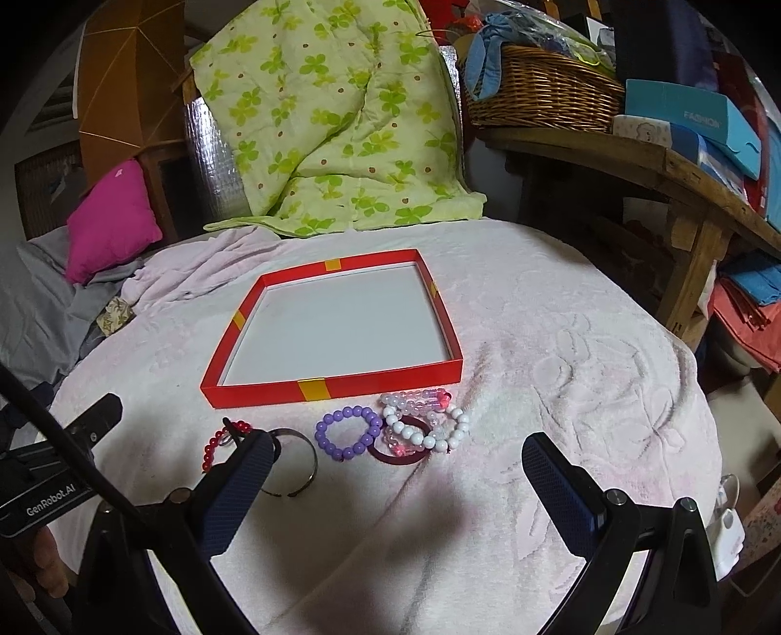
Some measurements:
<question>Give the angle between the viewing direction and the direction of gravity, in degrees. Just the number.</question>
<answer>56</answer>
